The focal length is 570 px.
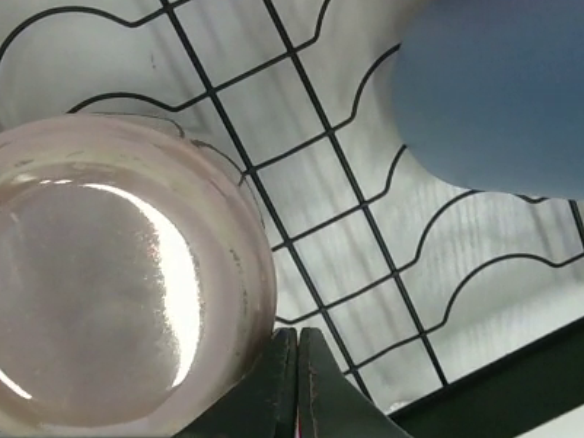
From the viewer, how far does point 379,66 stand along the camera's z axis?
24.6 cm

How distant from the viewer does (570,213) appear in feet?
0.886

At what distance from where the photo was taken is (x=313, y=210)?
255 millimetres

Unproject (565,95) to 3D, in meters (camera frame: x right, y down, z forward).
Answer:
(0.067, -0.030, 0.141)

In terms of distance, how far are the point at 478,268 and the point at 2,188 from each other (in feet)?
0.702

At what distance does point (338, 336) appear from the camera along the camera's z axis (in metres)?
0.265

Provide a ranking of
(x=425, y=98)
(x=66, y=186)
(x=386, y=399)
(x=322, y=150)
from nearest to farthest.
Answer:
1. (x=66, y=186)
2. (x=425, y=98)
3. (x=322, y=150)
4. (x=386, y=399)

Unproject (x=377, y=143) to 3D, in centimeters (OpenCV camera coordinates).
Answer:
(3.7, -3.3, 25.2)

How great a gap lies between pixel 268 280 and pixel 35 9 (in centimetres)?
16.5

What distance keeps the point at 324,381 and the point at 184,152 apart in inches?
2.24

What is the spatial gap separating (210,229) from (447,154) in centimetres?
12.4

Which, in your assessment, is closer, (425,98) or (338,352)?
(425,98)

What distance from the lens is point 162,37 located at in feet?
0.770

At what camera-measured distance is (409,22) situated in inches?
9.63

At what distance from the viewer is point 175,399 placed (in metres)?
0.129

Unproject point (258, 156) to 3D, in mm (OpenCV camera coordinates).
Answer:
(-14, -26, 247)

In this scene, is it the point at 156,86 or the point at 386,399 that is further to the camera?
the point at 386,399

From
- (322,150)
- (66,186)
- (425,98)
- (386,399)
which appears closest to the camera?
(66,186)

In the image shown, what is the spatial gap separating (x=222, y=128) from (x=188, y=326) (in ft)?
0.429

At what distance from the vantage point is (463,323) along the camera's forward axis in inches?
10.85

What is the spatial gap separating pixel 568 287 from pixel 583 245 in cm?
2.3

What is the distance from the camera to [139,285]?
0.127 metres

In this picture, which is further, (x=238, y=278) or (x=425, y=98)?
(x=425, y=98)
